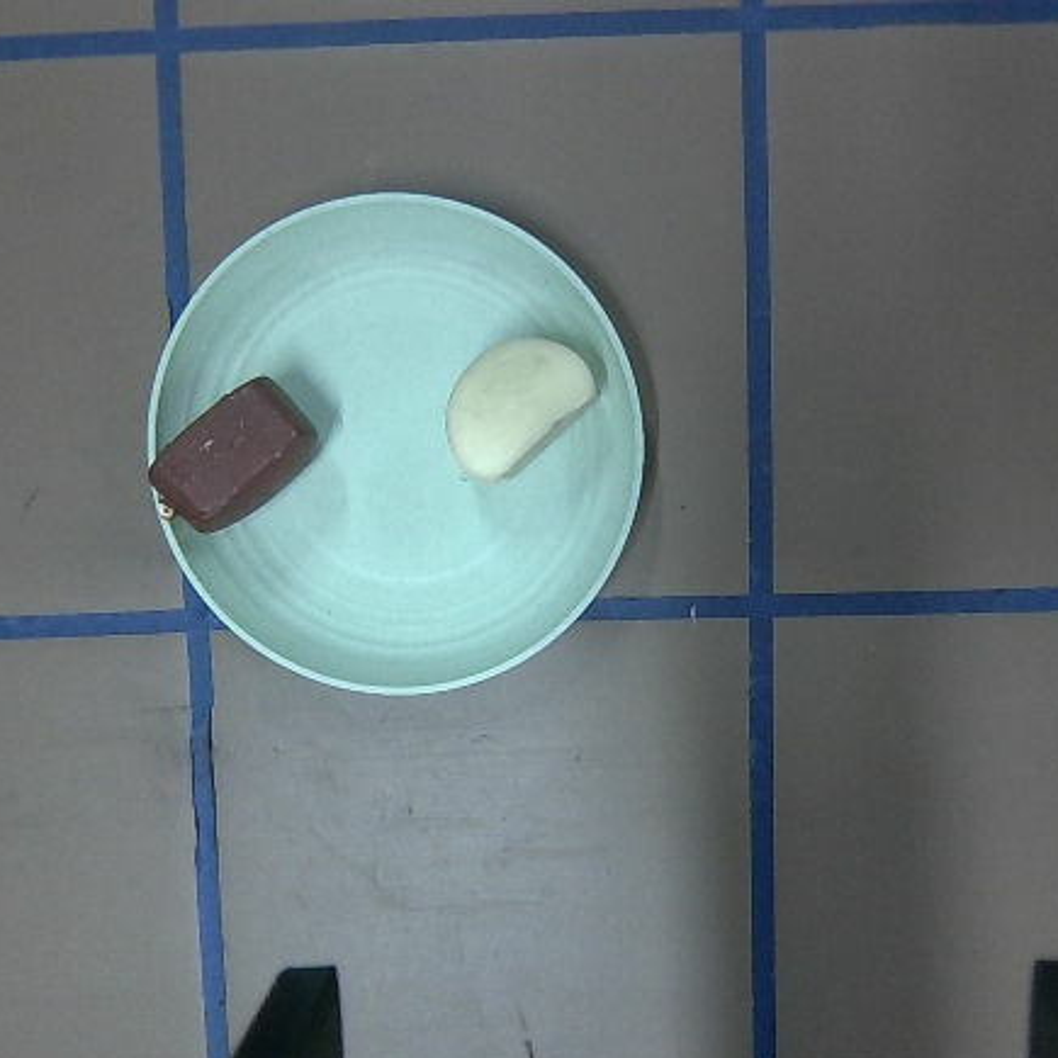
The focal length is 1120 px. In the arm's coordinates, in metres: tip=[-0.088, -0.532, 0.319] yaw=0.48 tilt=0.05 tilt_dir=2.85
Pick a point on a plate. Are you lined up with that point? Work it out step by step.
Plate: pixel (392, 572)
Where the gripper would land: (647, 669)
Error right in the picture ≈ -0.107 m
Error up in the picture ≈ 0.042 m
Picture right, in the arm's axes = (cos(yaw), sin(yaw)) = (cos(0.48), sin(0.48)) = (0.887, 0.462)
Picture up, in the arm's axes = (-sin(yaw), cos(yaw)) = (-0.462, 0.887)
Move = error right * picture right + error up * picture up = -0.107 * (0.887, 0.462) + 0.042 * (-0.462, 0.887) = (-0.114, -0.012) m
New position = tip + move = (-0.088, -0.532) + (-0.114, -0.012) = (-0.202, -0.544) m
Length of the move = sqrt((-0.114)^2 + (-0.012)^2) = 0.115 m
Lined up (within 0.02 m)? 0.115 >= 0.02, so no
